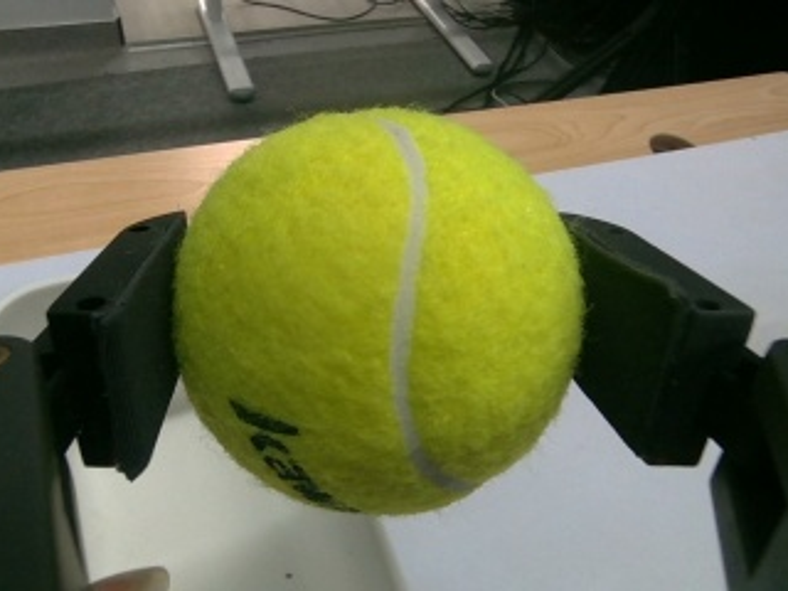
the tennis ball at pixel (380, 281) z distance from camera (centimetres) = 5.8
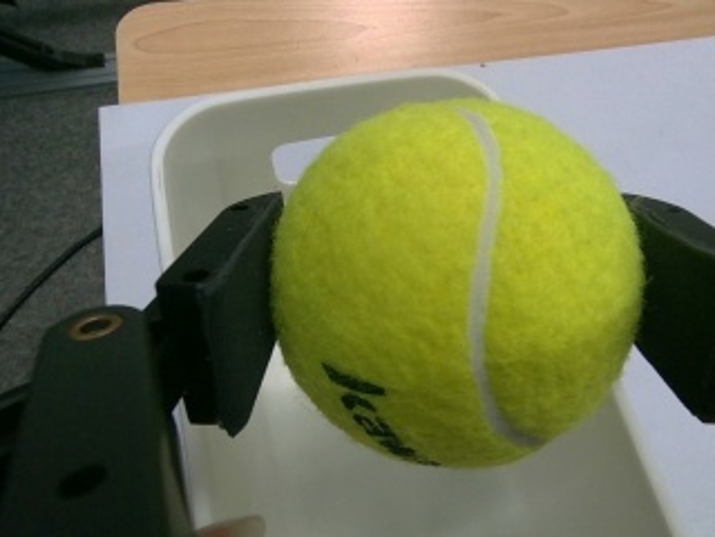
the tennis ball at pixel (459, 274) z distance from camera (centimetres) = 5.8
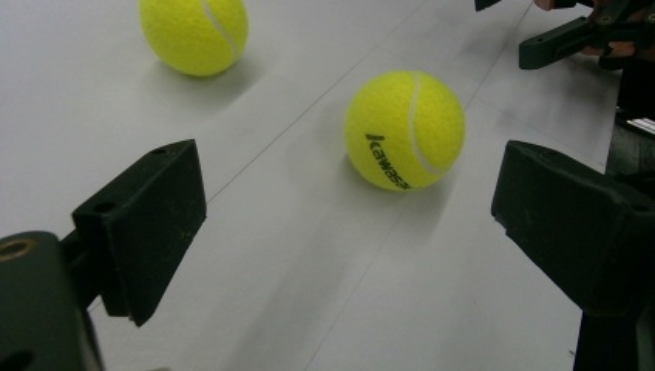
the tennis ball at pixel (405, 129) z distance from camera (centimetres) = 16.0
